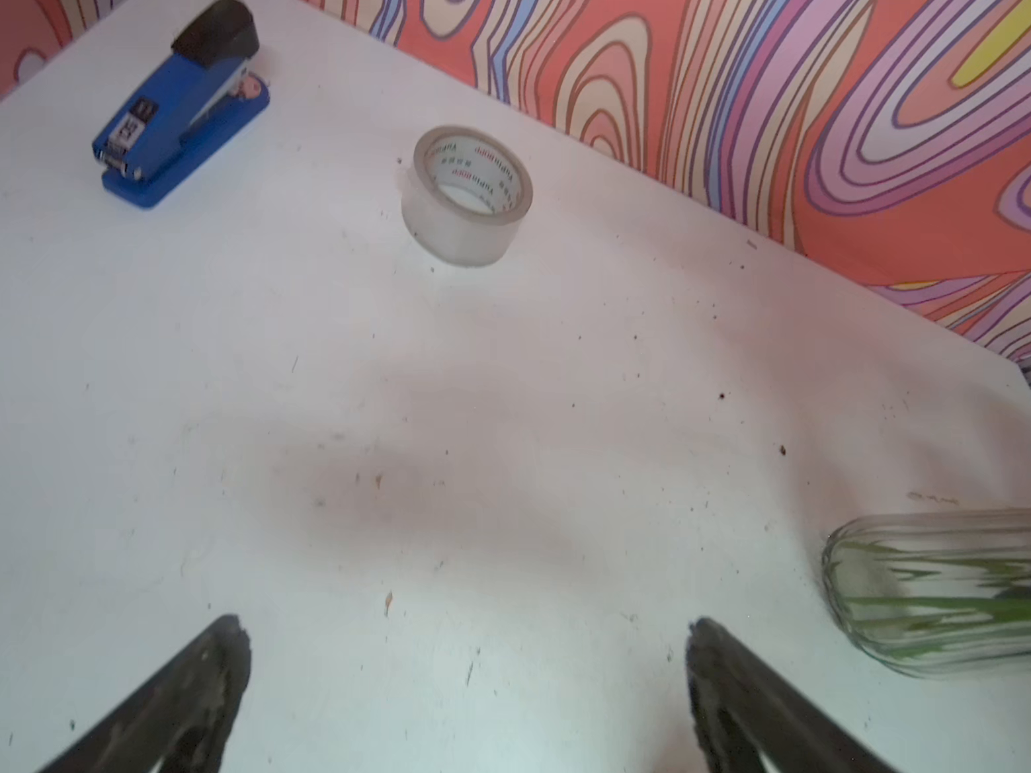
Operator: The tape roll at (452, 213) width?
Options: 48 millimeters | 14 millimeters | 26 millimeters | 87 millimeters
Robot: 87 millimeters
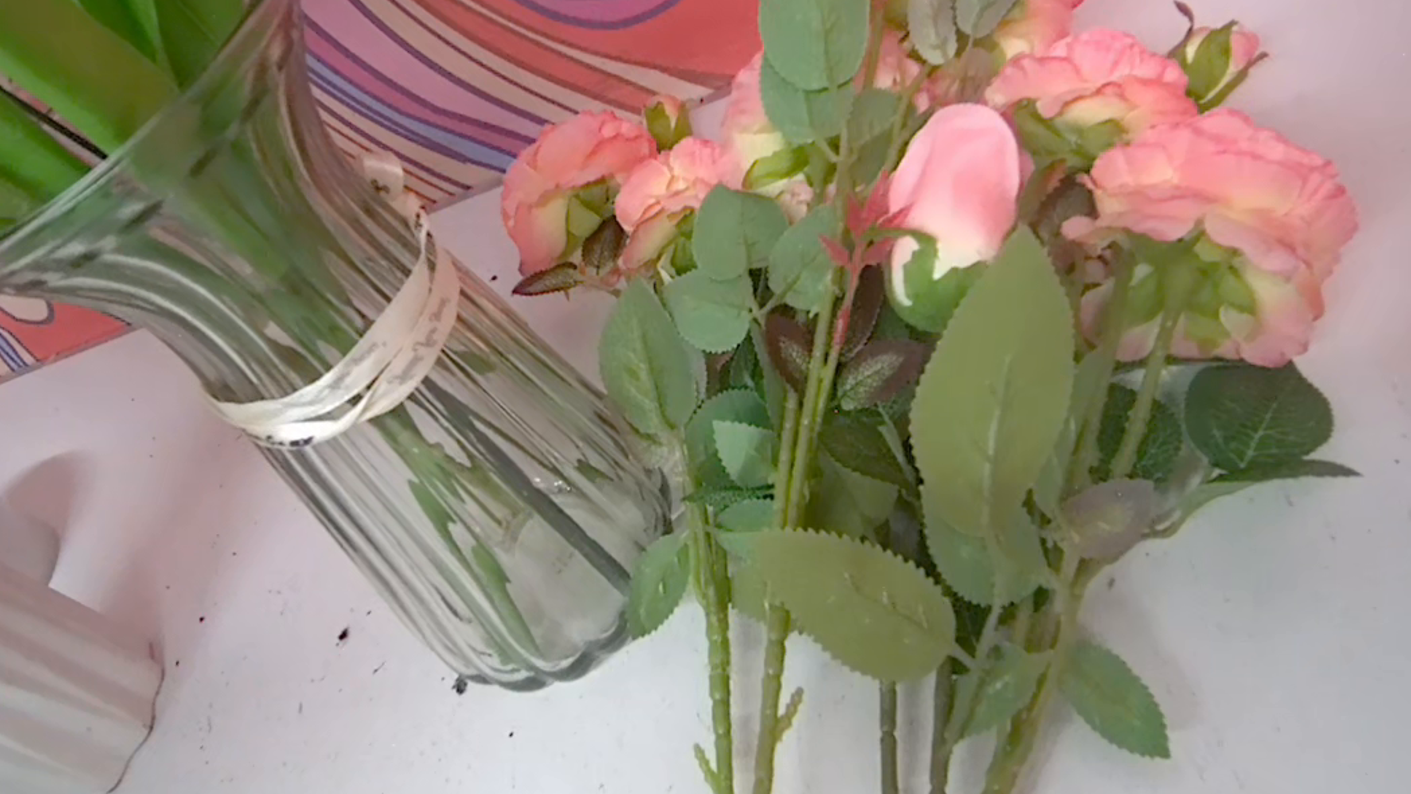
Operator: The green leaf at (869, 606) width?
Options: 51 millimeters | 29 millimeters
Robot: 29 millimeters
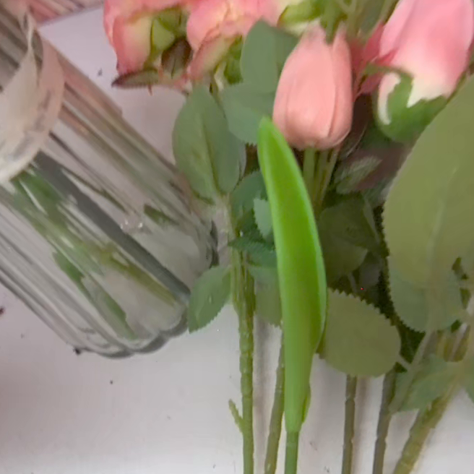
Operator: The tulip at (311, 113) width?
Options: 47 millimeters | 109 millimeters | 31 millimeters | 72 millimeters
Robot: 31 millimeters
